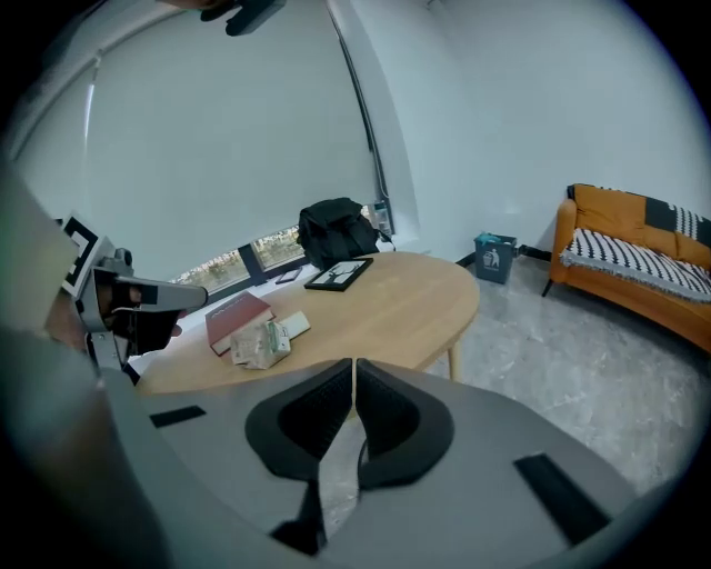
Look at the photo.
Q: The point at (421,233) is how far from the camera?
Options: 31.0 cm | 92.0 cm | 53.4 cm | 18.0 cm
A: 92.0 cm
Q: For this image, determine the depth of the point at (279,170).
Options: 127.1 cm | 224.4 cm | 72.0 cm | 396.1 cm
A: 72.0 cm
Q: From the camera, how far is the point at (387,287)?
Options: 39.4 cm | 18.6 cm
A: 39.4 cm
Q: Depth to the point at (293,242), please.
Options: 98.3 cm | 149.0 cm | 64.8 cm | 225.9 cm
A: 98.3 cm
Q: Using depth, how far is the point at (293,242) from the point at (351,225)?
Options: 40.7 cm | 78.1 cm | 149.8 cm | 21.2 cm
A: 40.7 cm
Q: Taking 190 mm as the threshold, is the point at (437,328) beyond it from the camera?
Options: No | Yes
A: Yes
